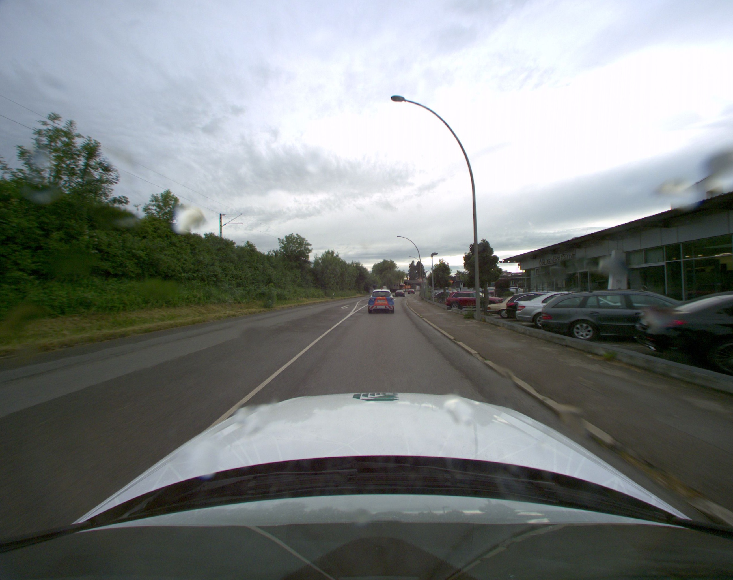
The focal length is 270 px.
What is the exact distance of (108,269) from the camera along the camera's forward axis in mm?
11802

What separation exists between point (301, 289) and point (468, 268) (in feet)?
73.1

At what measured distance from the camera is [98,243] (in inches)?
456

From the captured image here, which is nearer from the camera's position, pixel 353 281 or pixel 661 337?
pixel 661 337

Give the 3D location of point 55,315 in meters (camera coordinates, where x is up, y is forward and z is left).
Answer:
(-0.86, 8.87, 10.23)

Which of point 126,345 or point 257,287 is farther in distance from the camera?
point 257,287

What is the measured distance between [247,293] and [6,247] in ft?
43.7

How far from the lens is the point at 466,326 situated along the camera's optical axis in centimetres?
1028

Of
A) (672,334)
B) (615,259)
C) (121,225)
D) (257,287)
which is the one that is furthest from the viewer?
(257,287)

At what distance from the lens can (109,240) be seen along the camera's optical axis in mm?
12041

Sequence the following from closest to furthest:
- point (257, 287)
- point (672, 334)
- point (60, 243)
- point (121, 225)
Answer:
point (672, 334) < point (60, 243) < point (121, 225) < point (257, 287)

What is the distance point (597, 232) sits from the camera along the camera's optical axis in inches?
759

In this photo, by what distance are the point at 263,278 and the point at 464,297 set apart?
18.2 m

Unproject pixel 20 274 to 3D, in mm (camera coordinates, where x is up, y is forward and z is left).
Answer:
(421, 8368, 10715)

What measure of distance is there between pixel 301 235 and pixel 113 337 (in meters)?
30.2

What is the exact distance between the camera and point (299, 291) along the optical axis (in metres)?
33.7

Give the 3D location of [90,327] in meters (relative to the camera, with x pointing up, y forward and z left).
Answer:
(-1.30, 9.33, 9.56)

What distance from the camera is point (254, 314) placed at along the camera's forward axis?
660 inches

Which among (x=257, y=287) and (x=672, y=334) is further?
(x=257, y=287)

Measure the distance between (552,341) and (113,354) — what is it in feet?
35.0

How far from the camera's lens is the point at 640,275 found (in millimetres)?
18662

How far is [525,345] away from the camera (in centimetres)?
672

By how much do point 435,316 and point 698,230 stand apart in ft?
46.7
